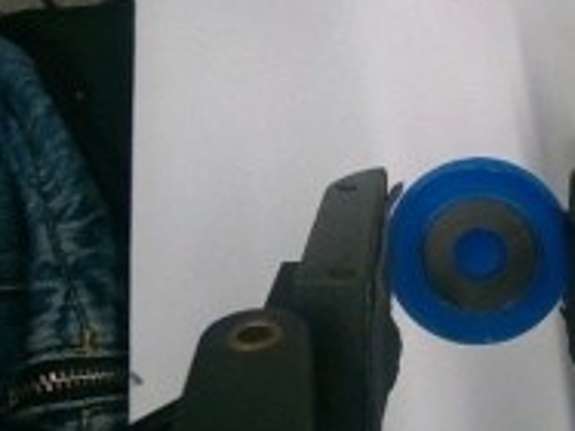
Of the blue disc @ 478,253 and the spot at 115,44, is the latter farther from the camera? yes
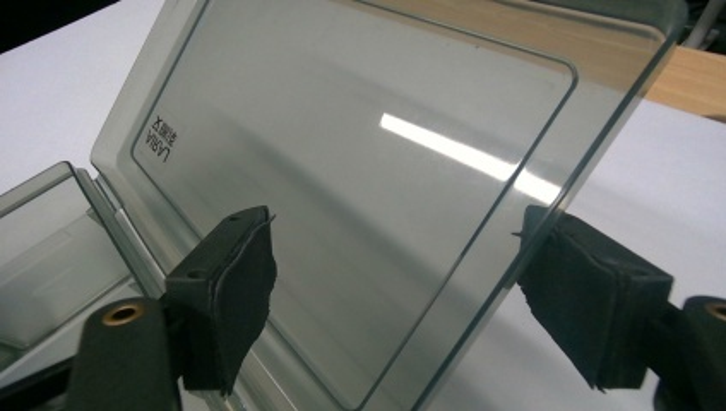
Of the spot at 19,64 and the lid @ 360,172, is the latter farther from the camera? no
